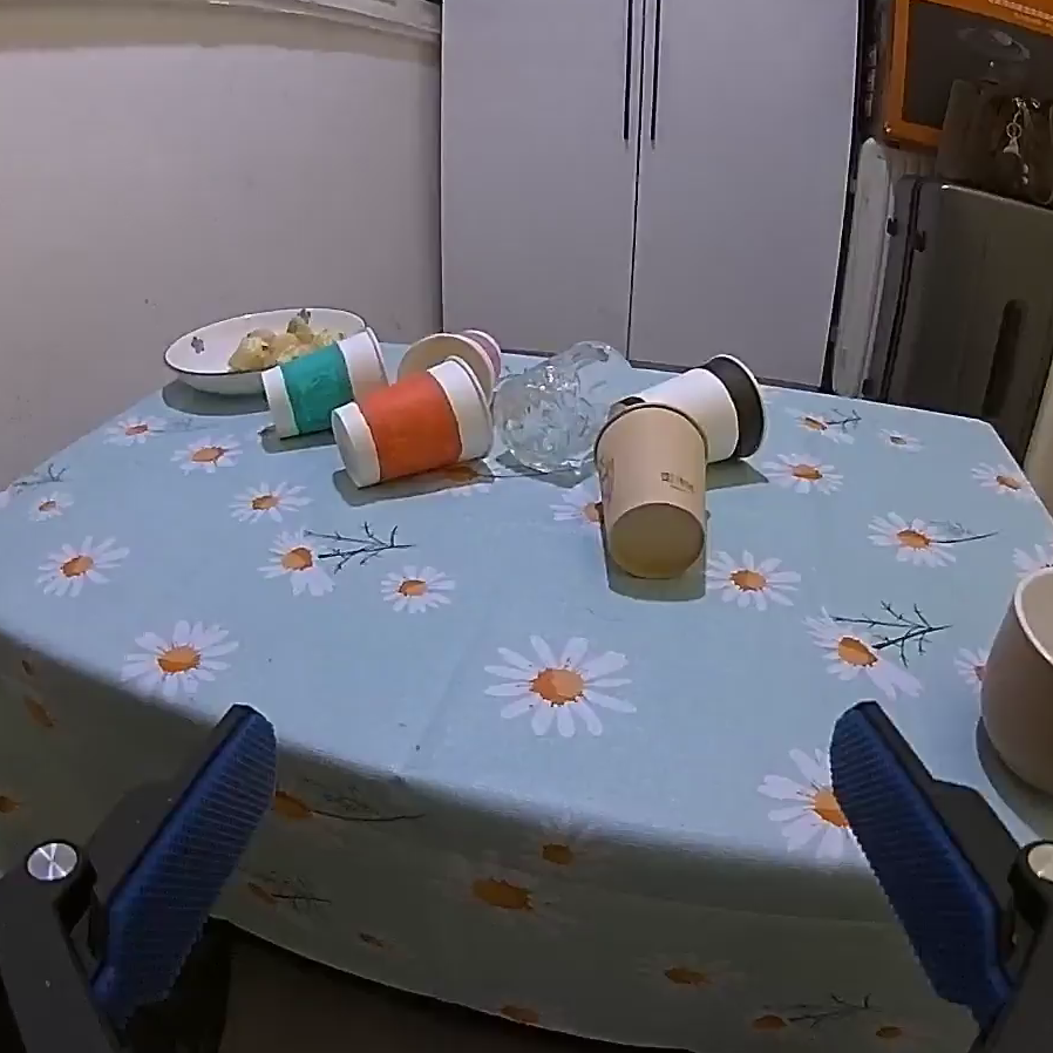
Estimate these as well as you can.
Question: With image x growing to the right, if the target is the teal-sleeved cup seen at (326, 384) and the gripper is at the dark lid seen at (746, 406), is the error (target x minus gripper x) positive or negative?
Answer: negative

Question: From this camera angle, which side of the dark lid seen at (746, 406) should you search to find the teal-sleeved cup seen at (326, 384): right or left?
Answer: left

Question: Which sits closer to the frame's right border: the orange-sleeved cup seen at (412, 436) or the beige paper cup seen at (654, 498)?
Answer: the beige paper cup

